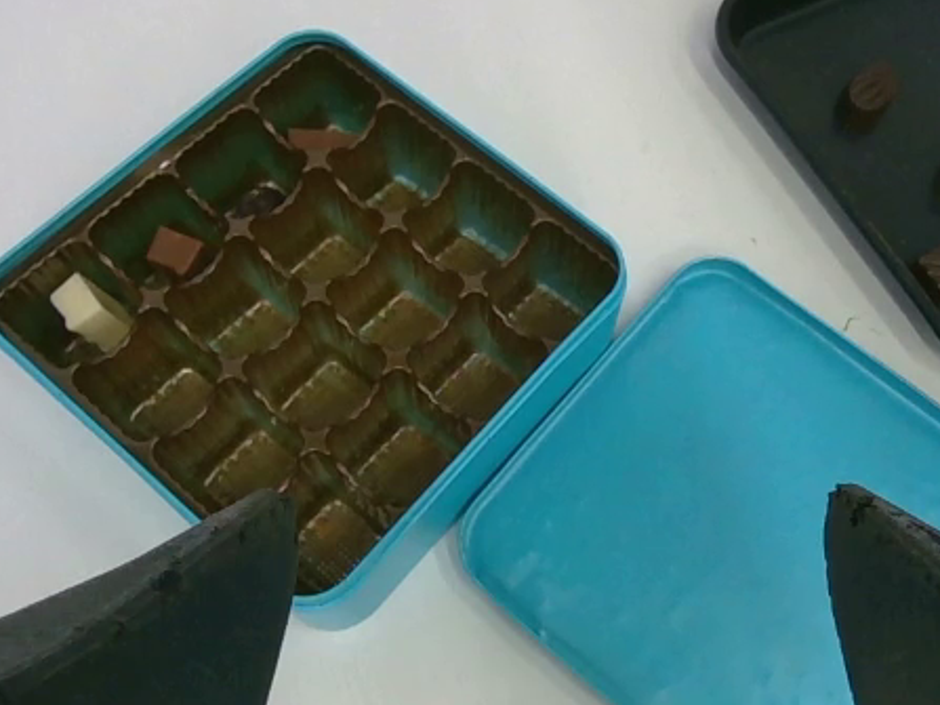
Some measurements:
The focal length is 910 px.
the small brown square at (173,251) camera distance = 14 inches
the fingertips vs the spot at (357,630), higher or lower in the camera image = higher
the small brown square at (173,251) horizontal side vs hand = left
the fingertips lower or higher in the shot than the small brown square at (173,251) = lower
